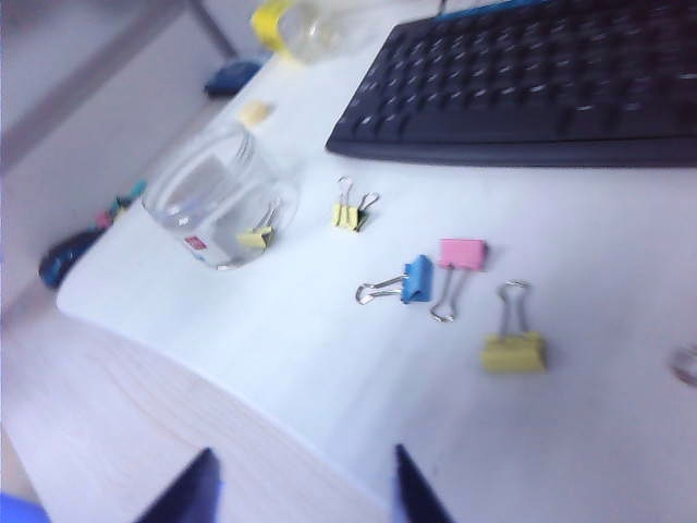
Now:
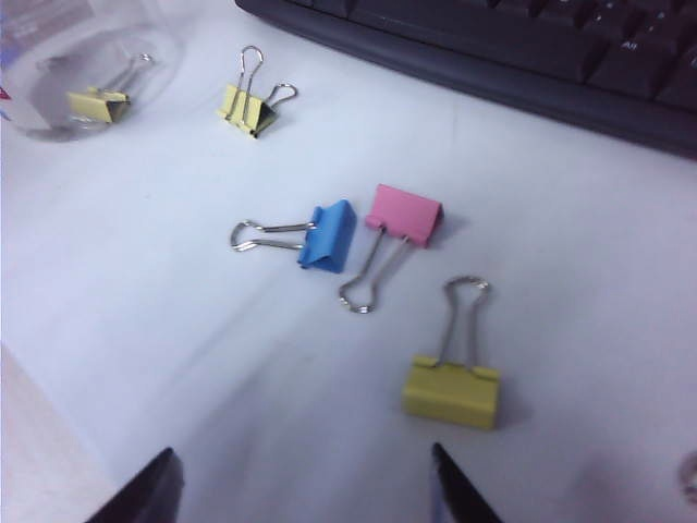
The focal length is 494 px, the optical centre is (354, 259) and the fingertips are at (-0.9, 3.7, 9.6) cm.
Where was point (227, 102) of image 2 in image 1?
[335, 215]
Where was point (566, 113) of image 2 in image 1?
[556, 161]
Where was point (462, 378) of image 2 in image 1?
[517, 342]
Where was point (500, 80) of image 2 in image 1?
[507, 152]
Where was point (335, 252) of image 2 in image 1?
[423, 288]
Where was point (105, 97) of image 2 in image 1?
[259, 232]
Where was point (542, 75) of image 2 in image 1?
[533, 142]
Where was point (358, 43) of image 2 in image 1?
[412, 154]
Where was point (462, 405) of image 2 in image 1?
[518, 357]
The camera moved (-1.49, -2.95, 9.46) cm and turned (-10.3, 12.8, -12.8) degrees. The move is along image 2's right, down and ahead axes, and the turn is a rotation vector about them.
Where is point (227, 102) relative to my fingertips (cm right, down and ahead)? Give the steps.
Match in image 1: (335, 215)
Lens distortion: small
Without the rotation = (335, 215) rotated by (10.3, -12.8, 12.8) degrees = (241, 104)
Parallax in x = 241 - 227 = 14 px
Pixels from centre = 241 - 354 = -113 px
Depth = (focal length · move right - pixels from centre · move ahead) / parallax = (494 · (-1.49) - (-113) · 9.46) / 14 = (-736.06 - (-1068.98)) / 14 = 332.92 / 14 = 23.8 cm
Right of the camera = (x - centre x) · depth / focal length = (227 - 354) · 23.8 / 494 = -6.1 cm
Down from the camera = (y - centre y) · depth / focal length = (102 - 259) · 23.8 / 494 = -7.6 cm
From the fingertips = (right, down, depth) - fingertips = (-6.1, -7.6, 23.8) - (-0.9, 3.7, 9.6) = (-5.2, -11.3, 14.2) cm
Is that point where the fingertips would close? no
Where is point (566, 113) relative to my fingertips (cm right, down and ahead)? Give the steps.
Match in image 1: (556, 161)
Lens distortion: small
Without the rotation = (556, 161) rotated by (10.3, -12.8, 12.8) degrees = (468, 110)
Parallax in x = 468 - 566 = -98 px
Pixels from centre = 468 - 354 = 114 px
Depth = (focal length · move right - pixels from centre · move ahead) / parallax = (494 · (-1.49) - 114 · 9.46) / (-98) = (-736.06 - 1078.44) / (-98) = -1814.5 / (-98) = 18.5 cm
Right of the camera = (x - centre x) · depth / focal length = (566 - 354) · 18.5 / 494 = 7.9 cm
Down from the camera = (y - centre y) · depth / focal length = (113 - 259) · 18.5 / 494 = -5.5 cm
From the fingertips = (right, down, depth) - fingertips = (7.9, -5.5, 18.5) - (-0.9, 3.7, 9.6) = (8.8, -9.2, 8.9) cm
Is that point where the fingertips would close? no
